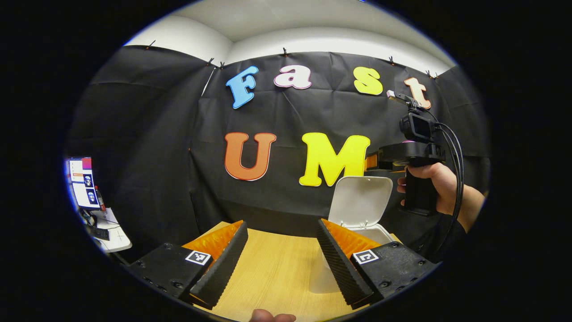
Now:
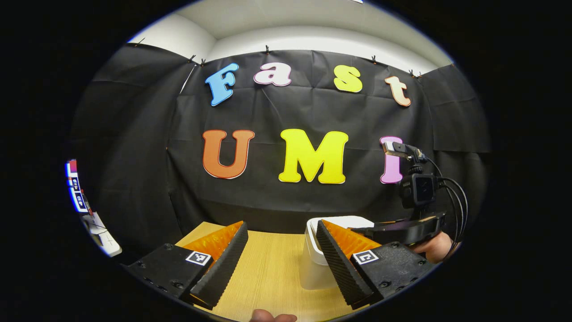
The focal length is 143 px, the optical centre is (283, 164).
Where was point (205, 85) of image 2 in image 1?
[226, 88]
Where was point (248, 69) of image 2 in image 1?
[267, 72]
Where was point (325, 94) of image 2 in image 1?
[346, 97]
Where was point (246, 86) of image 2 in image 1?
[267, 89]
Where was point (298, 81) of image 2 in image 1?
[318, 83]
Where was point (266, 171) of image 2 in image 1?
[287, 174]
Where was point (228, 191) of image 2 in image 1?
[249, 193]
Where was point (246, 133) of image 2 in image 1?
[268, 136]
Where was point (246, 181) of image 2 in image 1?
[266, 184]
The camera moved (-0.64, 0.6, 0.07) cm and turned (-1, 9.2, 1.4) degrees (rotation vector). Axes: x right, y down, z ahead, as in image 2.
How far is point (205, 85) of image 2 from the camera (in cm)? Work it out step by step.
Same point in image 1: (226, 88)
Lens distortion: too large to triangulate
Estimated depth ≈ 63.8 cm
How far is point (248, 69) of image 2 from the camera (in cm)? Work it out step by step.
Same point in image 1: (267, 72)
Lens distortion: too large to triangulate
Estimated depth ≈ 63.7 cm
